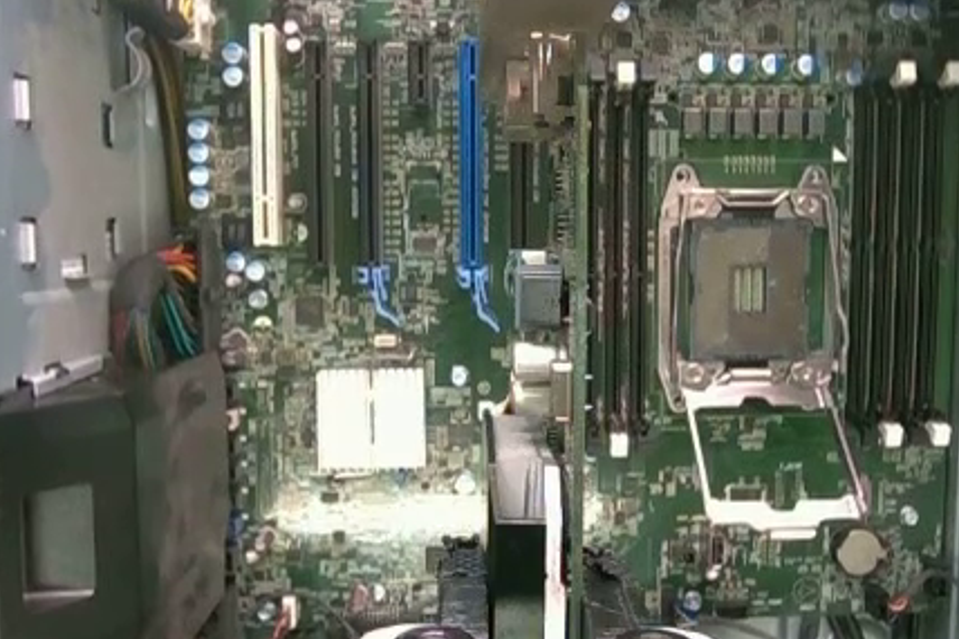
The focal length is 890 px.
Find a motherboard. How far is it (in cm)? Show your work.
Pixel: (736, 211)
Edges: (224, 289), (953, 240)
Apparent size = sqrt((953 - 224)**2 + (289 - 240)**2) = 731 px
Actual size ~ 30.7 cm
Depth = focal length * actual size / apparent size = 890 * 30.7 / 731 = 37.4 cm
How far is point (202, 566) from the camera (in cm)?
31.9
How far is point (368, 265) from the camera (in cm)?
35.8
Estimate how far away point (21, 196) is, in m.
0.238
